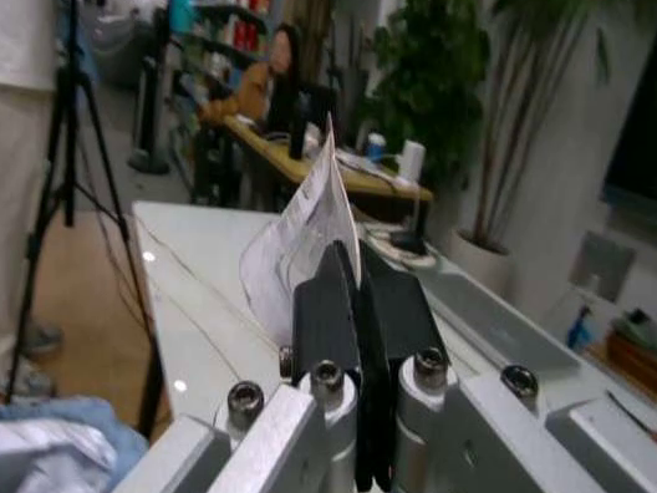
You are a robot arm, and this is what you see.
Query: The spot at pixel [614, 51]: more than 4m from the lens or not? Return JSON.
Result: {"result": false}
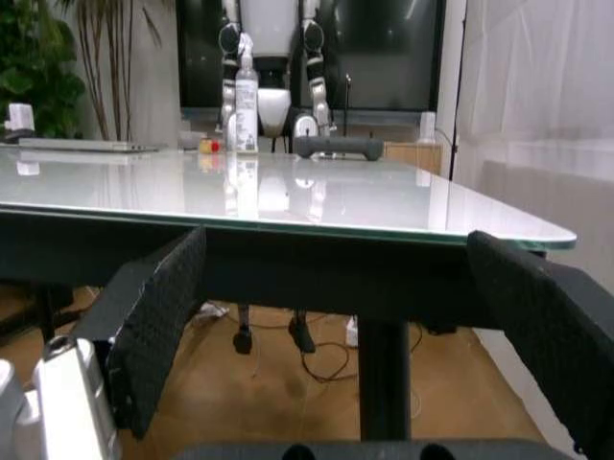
Query: The spot at pixel [55, 47]: more than 5.3m from the lens or not? Return JSON.
Result: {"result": false}
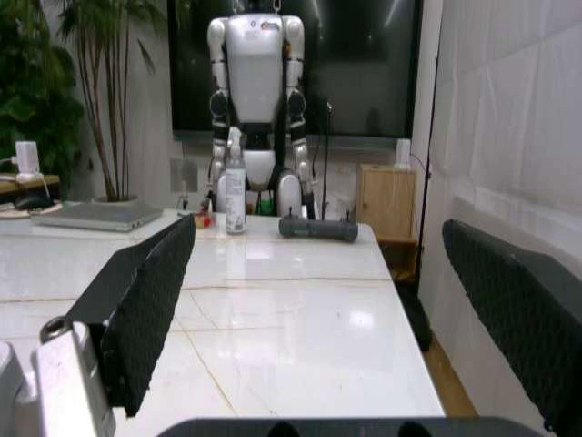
Query: The spot at pixel [288, 197]: more than 0.8m from the lens or not? Return JSON.
Result: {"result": true}
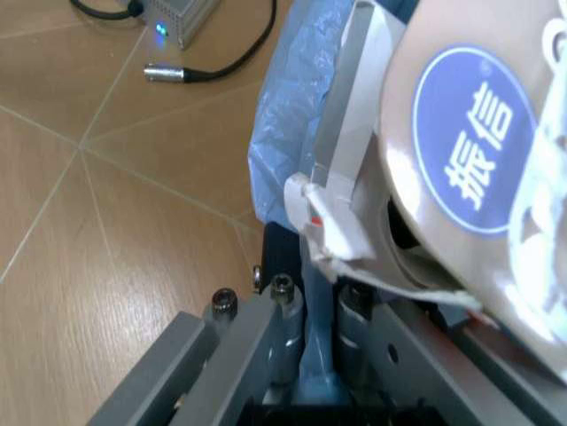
Query: The spot at pixel [112, 105]: more than 0.2m from the lens or not? Return JSON.
Result: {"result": true}
